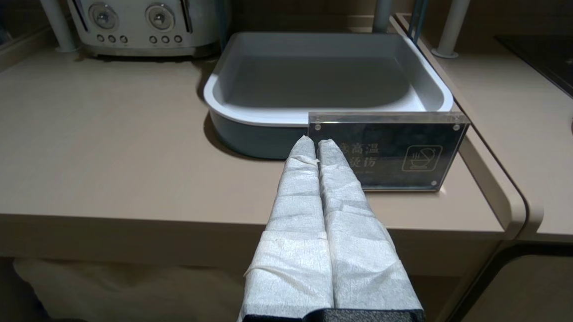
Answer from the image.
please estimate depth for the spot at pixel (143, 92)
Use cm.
approximately 52.1 centimetres

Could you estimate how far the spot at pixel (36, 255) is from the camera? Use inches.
approximately 14.6 inches

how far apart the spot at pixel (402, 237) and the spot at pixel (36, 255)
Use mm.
approximately 409 millimetres

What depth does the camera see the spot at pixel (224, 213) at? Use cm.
approximately 32.8 centimetres

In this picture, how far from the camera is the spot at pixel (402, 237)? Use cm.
approximately 31.8 centimetres

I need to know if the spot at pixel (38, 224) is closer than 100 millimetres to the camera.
no

